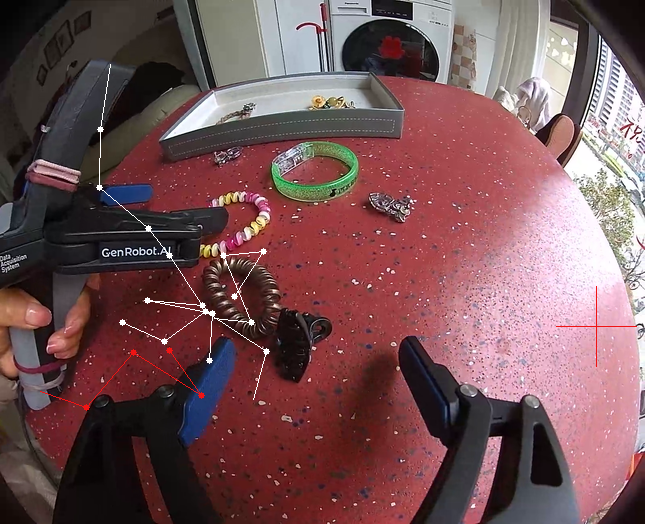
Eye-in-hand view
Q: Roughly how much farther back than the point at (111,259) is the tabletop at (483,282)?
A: I'd say 5.4 cm.
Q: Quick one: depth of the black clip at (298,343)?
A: About 11.4 cm from the camera.
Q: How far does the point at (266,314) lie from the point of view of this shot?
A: Maybe 13.7 cm.
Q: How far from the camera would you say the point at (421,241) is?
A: It's about 16.3 cm away.
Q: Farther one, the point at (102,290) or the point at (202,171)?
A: The farther one is the point at (202,171).
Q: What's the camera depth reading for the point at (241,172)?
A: 22.4 cm or so.
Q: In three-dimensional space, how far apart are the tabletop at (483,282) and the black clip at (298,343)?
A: I get 13.0 cm.
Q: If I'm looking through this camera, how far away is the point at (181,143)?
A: Looks like 23.6 cm.
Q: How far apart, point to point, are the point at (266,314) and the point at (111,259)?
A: Best guess: 9.0 cm.
